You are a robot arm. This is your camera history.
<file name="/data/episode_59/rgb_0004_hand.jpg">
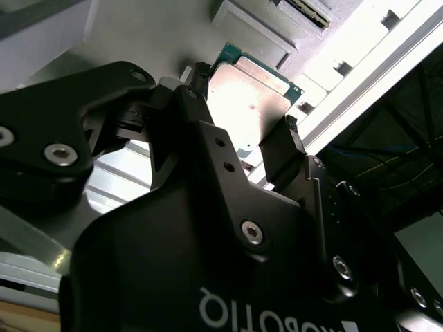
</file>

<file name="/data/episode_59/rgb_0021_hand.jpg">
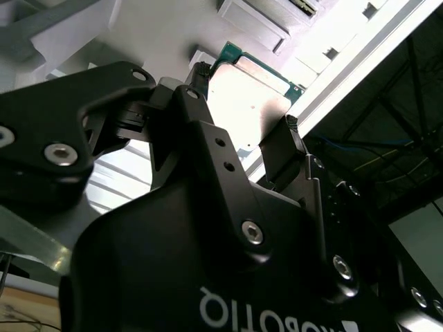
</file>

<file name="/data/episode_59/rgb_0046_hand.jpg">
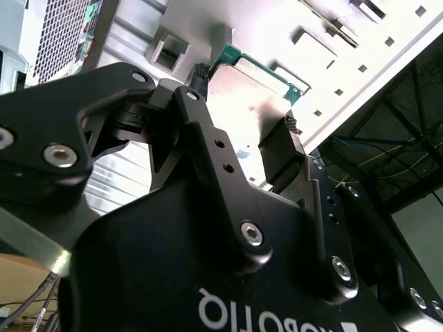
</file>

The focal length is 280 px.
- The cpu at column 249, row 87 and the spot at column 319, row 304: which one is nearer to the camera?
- the spot at column 319, row 304
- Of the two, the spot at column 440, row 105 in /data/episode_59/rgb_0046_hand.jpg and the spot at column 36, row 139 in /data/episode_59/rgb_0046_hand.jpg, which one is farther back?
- the spot at column 440, row 105 in /data/episode_59/rgb_0046_hand.jpg
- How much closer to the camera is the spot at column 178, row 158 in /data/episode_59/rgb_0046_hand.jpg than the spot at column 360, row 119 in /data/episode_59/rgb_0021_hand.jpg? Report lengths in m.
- 1.100 meters
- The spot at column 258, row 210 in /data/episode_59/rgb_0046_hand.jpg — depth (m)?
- 0.077 meters
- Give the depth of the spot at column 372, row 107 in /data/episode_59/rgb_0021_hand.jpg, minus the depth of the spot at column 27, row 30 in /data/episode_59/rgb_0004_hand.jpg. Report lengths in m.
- 1.038 meters
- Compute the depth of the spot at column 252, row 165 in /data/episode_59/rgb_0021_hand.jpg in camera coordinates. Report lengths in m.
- 0.326 meters
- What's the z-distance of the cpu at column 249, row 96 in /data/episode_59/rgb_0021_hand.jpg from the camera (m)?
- 0.145 meters
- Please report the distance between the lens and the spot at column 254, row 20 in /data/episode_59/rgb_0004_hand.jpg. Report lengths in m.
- 0.174 meters
